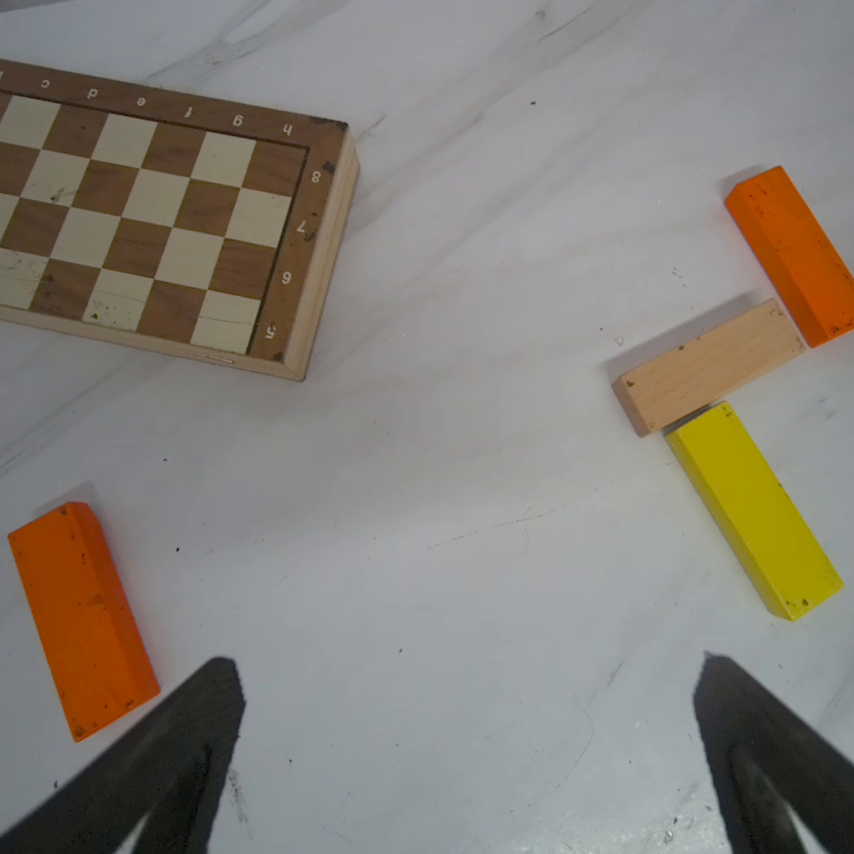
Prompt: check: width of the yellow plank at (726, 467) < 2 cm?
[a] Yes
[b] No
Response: [b]

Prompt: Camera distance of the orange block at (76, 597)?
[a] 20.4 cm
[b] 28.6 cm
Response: [a]

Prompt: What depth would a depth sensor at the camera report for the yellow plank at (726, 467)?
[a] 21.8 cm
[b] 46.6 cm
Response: [a]

